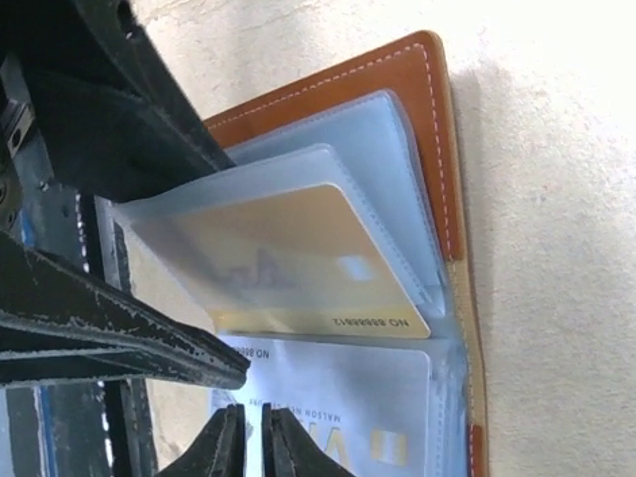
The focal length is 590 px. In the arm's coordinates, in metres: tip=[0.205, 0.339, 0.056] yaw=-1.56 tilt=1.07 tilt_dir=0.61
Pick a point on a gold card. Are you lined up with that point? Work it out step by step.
Gold card: pixel (277, 261)
Spot straight below the gripper: (336, 421)
Error right in the image ≈ -0.006 m
Error up in the image ≈ 0.046 m
Image right, in the arm's axes = (cos(yaw), sin(yaw)) = (cos(-1.56), sin(-1.56)) = (0.011, -1.000)
Image up, in the arm's axes = (-sin(yaw), cos(yaw)) = (1.000, 0.011)
Move = error right · image right + error up · image up = -0.006 · (0.011, -1.000) + 0.046 · (1.000, 0.011) = (0.046, 0.007) m
New position = tip + move = (0.205, 0.339) + (0.046, 0.007) = (0.251, 0.346) m
Length of the move = √(0.046² + 0.007²) = 0.047 m
Lined up (within 0.02 m)? 0.047 ≥ 0.02, so no
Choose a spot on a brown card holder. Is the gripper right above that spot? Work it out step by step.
Brown card holder: pixel (400, 68)
Spot straight below the gripper: (336, 421)
Error right in the image ≈ 0.029 m
Error up in the image ≈ 0.094 m
Image right, in the arm's axes = (cos(yaw), sin(yaw)) = (cos(-1.56), sin(-1.56)) = (0.011, -1.000)
Image up, in the arm's axes = (-sin(yaw), cos(yaw)) = (1.000, 0.011)
Move = error right · image right + error up · image up = 0.029 · (0.011, -1.000) + 0.094 · (1.000, 0.011) = (0.094, -0.028) m
New position = tip + move = (0.205, 0.339) + (0.094, -0.028) = (0.299, 0.311) m
Length of the move = √(0.094² + (-0.028)²) = 0.098 m
Lined up (within 0.02 m)? 0.098 ≥ 0.02, so no
